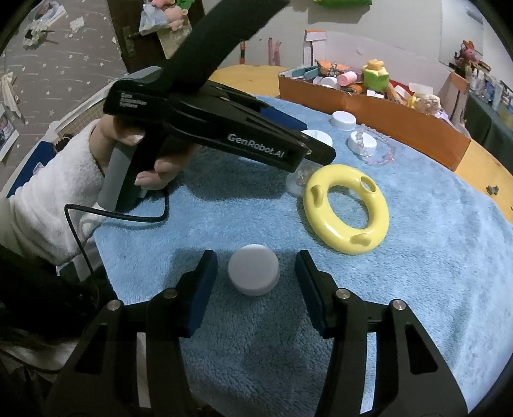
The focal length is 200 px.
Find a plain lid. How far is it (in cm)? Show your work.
Pixel: (253, 273)
Opposite edges: (227, 270), (280, 270)
Apparent span = 280 - 227 = 53 px
Actual span ≈ 3.0 cm
Depth = focal length × actual span / apparent span = 200 × 3.0 / 53 = 11.3 cm
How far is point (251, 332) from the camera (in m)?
0.097
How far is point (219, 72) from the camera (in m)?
0.476
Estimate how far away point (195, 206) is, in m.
0.161
